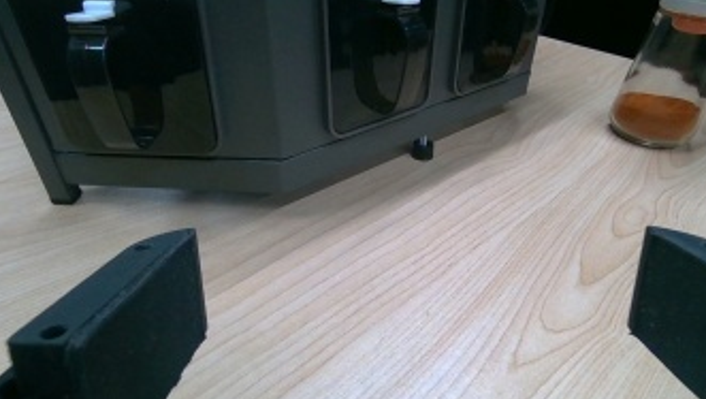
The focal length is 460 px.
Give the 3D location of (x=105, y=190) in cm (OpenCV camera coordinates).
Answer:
(-15.5, -0.5, 29.4)

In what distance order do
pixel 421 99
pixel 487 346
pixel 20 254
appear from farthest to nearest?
pixel 421 99
pixel 20 254
pixel 487 346

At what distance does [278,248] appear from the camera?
251 millimetres

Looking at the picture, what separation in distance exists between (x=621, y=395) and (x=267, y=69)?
0.212 meters

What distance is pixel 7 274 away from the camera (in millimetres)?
229

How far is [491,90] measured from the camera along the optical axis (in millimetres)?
369

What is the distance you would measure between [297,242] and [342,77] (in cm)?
9.3

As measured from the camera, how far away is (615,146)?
0.374 metres

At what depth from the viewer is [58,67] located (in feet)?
0.749

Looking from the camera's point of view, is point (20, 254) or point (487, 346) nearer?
point (487, 346)

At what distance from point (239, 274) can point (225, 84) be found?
0.312 feet

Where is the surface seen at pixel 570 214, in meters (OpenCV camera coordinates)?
(0.137, 0.009, 0.288)

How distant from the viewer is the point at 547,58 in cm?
58.4

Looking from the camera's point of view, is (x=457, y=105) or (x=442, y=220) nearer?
(x=442, y=220)

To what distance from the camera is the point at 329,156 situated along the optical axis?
28.0 cm

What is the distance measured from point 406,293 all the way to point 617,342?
0.318 feet

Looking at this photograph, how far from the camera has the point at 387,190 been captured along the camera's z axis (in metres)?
0.303

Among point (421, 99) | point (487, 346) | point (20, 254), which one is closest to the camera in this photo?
point (487, 346)

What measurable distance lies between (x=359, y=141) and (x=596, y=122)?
0.251 metres

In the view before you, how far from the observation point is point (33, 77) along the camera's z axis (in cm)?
23.6

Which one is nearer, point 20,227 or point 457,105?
point 20,227

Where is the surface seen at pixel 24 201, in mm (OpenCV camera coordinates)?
(-196, 1, 281)

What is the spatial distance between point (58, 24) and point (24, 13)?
1.5cm
